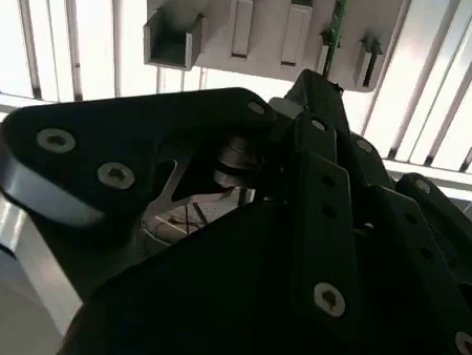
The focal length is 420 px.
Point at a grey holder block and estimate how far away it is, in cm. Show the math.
Location: (169, 47)
Edges: (143, 34), (200, 44)
Apparent size = √((200 - 143)² + (44 - 34)²) = 58 px
Physical size ≈ 4.4 cm
Distance = focal length × physical size / apparent size = 420 × 4.4 / 58 = 31.9 cm
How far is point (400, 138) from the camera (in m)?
0.421
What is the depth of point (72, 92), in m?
0.399
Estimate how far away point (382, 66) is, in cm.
37.7
